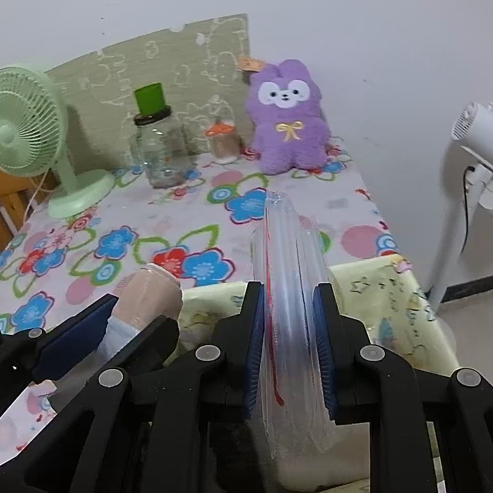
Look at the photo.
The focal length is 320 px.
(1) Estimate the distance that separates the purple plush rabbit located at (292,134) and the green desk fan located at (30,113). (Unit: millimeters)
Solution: about 449mm
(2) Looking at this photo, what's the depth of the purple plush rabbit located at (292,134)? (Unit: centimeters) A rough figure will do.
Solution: about 52cm
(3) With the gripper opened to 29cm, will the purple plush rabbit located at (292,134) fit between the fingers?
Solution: yep
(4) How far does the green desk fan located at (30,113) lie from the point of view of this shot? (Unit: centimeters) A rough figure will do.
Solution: about 36cm
